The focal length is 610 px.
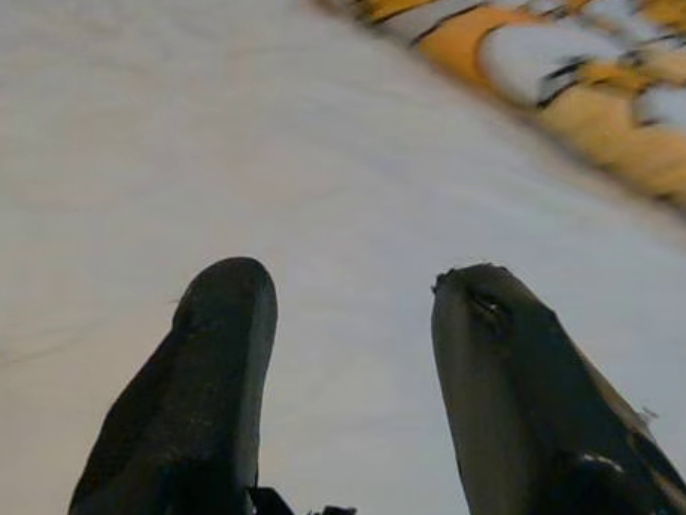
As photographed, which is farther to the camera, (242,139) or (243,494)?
(242,139)

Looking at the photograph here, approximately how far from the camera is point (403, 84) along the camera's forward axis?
617 mm

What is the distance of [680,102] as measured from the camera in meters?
0.502

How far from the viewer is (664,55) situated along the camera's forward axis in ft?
1.890

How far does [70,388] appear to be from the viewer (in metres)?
0.327

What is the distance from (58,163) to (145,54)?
0.241m

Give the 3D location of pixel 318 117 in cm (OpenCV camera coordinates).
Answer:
(-2.3, -13.0, 56.6)

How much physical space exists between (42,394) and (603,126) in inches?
17.28

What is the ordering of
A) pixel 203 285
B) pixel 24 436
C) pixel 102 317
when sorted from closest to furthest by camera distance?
1. pixel 203 285
2. pixel 24 436
3. pixel 102 317

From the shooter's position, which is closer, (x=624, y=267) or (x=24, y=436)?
(x=24, y=436)

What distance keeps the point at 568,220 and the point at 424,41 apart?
0.292 metres

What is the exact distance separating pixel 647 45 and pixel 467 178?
329 mm

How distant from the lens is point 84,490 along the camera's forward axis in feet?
0.201

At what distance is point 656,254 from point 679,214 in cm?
5.2

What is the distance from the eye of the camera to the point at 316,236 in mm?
433

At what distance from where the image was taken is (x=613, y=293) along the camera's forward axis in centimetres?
39.5

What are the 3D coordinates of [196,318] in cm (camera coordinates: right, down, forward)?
(-2.0, 0.8, 8.0)

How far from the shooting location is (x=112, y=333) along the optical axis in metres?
0.358

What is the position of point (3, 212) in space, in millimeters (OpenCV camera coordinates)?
(-258, -34, 444)

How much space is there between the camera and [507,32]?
1.960 ft

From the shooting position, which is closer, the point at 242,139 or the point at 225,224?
the point at 225,224

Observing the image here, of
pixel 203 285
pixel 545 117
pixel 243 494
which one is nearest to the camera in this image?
pixel 243 494

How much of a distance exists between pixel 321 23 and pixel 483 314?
736 mm
